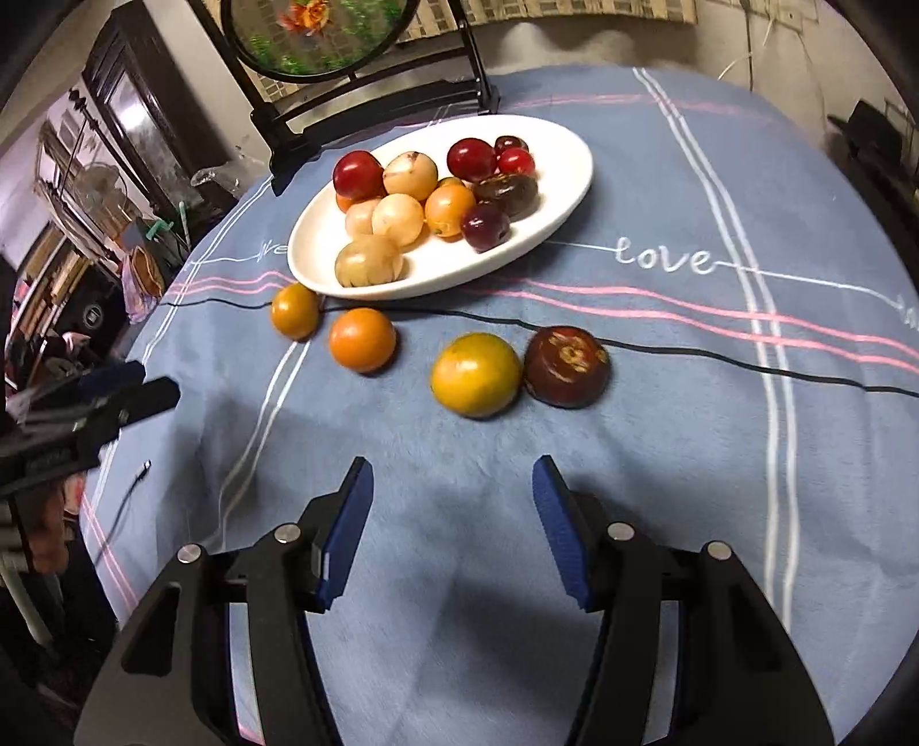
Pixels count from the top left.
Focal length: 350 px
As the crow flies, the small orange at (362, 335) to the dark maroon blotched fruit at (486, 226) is 10.0 centimetres.
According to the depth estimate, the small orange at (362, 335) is 18.9 centimetres from the camera.
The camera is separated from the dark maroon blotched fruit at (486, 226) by 20.3 centimetres.
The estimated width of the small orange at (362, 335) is 3.8 centimetres.
